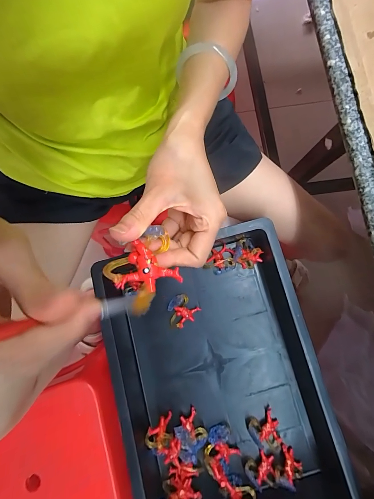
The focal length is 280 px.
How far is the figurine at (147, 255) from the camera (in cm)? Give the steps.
Edges: (102, 271), (169, 243)
Physical span ≈ 5.8 cm
Span in the image = sqrt((169 - 102)^2 + (271 - 243)^2) = 73 px
Depth = focal length * physical span / span in the image = 280 * 5.8 / 73 = 22.2 cm
